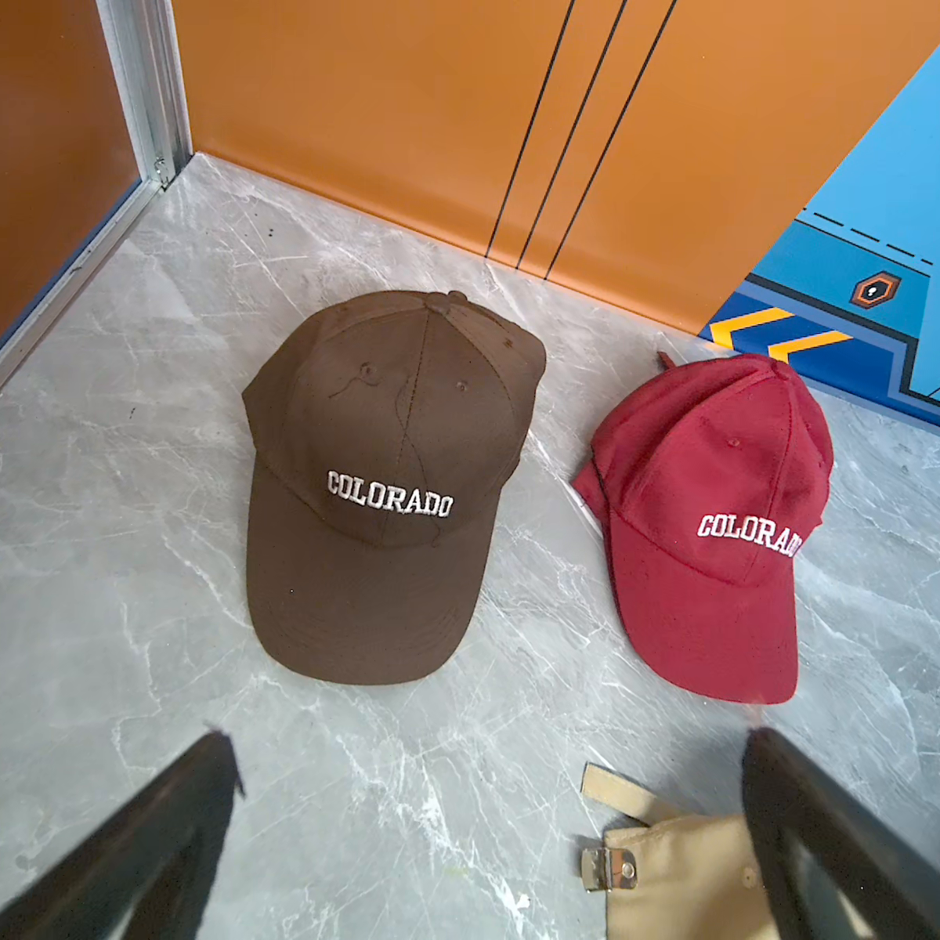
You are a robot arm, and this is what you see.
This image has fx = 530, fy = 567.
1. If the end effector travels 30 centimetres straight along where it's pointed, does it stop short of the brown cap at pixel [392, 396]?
no
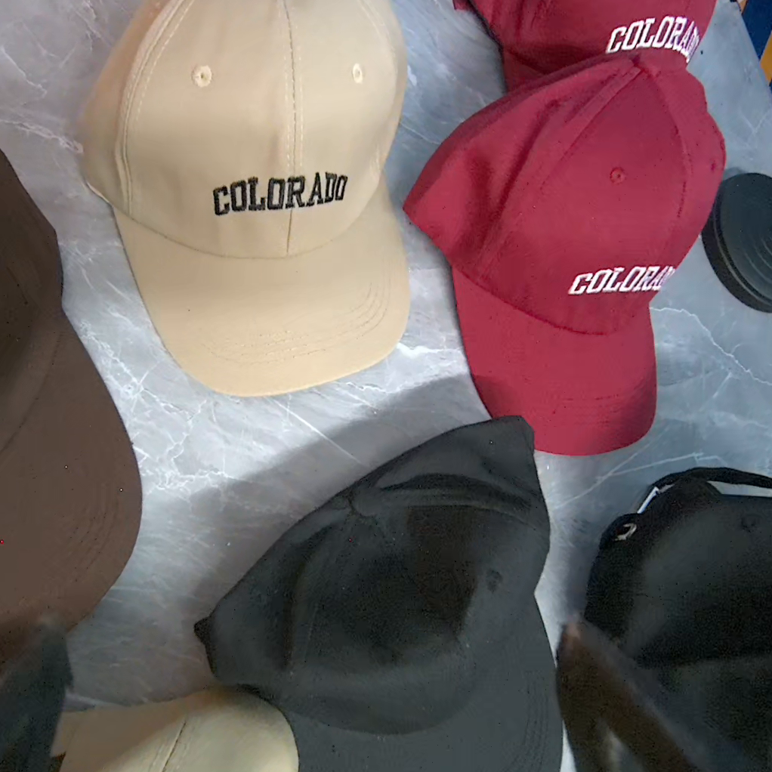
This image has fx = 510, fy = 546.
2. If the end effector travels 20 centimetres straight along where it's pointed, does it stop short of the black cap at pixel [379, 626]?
no
